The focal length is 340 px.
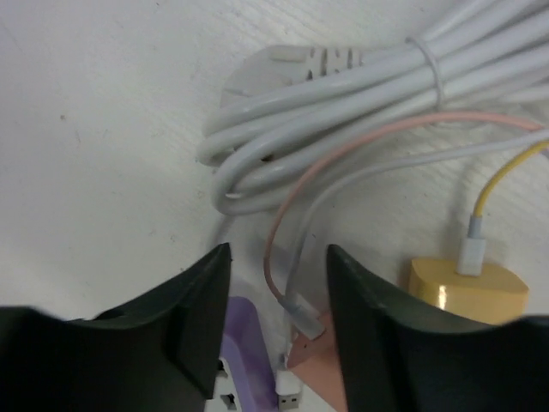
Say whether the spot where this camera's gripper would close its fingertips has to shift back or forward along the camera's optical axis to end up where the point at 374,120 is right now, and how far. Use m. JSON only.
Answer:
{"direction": "back", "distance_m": 0.035}

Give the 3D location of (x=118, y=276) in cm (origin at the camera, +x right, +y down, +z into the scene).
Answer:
(-9.4, 3.8, 19.4)

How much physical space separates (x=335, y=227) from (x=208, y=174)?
67 millimetres

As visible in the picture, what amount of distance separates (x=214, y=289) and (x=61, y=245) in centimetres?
13.7

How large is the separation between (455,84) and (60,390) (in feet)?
0.403

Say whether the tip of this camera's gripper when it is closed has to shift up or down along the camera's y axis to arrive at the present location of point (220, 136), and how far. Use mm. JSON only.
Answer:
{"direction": "up", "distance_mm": 45}

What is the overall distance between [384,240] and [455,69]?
0.078m

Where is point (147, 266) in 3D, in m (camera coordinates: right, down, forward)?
(-0.074, 0.031, 0.188)

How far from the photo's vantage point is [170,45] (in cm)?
15.2

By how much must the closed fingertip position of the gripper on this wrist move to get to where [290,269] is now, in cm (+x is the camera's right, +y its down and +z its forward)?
(0.6, 1.2, 2.1)

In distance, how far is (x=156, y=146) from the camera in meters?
0.167

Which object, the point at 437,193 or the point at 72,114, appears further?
the point at 72,114

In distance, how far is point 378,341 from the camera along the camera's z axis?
0.224ft

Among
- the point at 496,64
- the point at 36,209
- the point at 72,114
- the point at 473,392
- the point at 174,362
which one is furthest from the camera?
the point at 36,209

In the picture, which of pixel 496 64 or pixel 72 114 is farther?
pixel 72 114

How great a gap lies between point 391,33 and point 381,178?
2.29 inches

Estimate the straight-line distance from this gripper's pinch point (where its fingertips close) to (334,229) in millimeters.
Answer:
30

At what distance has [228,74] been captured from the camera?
0.493ft

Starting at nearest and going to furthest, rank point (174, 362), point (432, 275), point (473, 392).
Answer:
point (473, 392) → point (174, 362) → point (432, 275)

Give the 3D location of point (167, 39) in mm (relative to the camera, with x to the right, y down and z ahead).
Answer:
(-51, -78, 151)

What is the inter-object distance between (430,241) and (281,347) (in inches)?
3.79

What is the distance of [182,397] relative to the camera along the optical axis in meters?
0.079

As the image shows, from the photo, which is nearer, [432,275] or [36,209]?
[432,275]

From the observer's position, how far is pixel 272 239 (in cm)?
15.9

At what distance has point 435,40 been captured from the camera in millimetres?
107

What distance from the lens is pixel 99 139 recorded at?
0.564ft

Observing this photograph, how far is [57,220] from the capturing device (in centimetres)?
19.1
